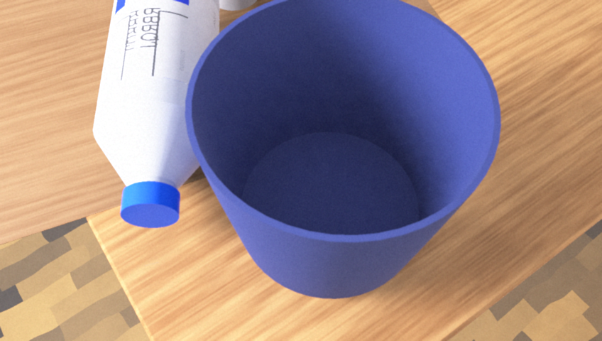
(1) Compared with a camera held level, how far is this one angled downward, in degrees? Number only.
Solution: 60
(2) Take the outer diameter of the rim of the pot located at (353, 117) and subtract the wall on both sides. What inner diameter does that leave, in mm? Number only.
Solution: 128
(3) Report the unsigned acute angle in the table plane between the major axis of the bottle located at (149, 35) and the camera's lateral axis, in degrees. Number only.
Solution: 86
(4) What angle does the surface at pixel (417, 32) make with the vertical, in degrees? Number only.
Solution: 5
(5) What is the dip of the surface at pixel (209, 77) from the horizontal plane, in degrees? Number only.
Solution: 85
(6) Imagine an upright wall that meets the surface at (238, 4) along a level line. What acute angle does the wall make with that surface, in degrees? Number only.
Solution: 4
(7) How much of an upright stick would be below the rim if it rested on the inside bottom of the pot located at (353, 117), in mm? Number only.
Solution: 104
